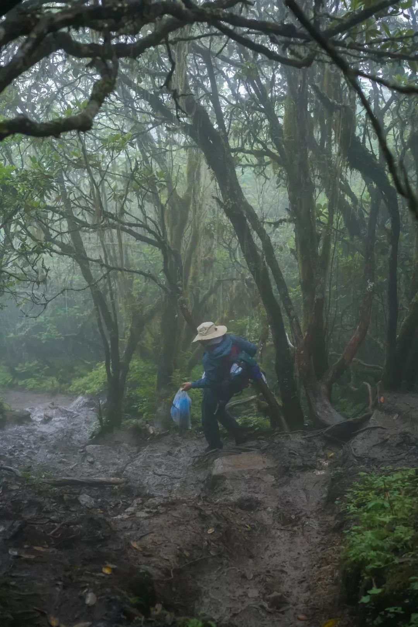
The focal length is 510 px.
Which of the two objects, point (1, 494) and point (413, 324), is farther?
point (413, 324)

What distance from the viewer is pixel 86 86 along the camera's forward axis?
466 inches

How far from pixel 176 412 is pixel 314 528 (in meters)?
3.67

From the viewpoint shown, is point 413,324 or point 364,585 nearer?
point 364,585

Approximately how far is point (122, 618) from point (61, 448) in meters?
6.57

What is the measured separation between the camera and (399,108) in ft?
30.8

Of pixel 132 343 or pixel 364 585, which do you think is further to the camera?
pixel 132 343

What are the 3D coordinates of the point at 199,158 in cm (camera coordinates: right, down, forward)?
(-19, -323, 1057)

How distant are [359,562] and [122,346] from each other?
9.58m

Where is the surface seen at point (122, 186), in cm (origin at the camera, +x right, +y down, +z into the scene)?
(-223, -327, 1305)

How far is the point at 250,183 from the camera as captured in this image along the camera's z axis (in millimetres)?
20938

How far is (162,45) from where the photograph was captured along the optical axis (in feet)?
28.0

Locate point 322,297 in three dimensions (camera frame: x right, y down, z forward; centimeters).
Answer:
(175, -25, 778)

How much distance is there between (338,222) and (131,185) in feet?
12.4

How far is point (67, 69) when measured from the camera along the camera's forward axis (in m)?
11.3

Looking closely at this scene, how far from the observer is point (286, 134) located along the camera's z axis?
28.1 feet

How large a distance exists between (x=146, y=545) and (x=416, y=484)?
99.4 inches

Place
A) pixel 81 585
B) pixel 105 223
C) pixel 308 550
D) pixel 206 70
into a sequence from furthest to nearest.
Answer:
pixel 206 70
pixel 105 223
pixel 308 550
pixel 81 585

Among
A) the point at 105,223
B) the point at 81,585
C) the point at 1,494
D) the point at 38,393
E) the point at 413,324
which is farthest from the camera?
the point at 38,393

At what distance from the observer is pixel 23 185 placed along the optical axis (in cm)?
790

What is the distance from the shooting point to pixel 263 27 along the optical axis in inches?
150

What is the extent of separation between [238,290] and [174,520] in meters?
7.40

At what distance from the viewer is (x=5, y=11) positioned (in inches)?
110
